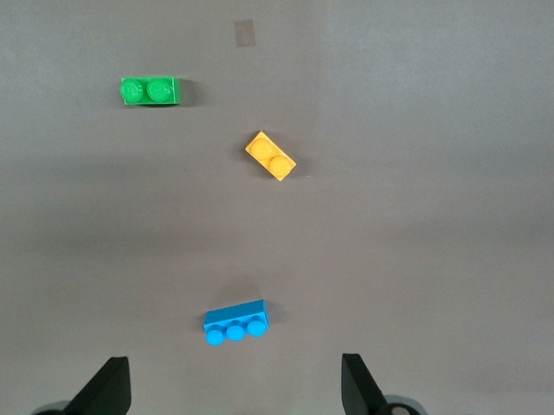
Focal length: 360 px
To center on the block located at (262, 148), the arm must translate right.
Only counting the approach direction, the block located at (262, 148) is forward of the fingertip plane by 30.3 centimetres.
The vertical component of the block located at (262, 148)'s offset from the gripper axis, in the wrist image, is 13.4 centimetres up.
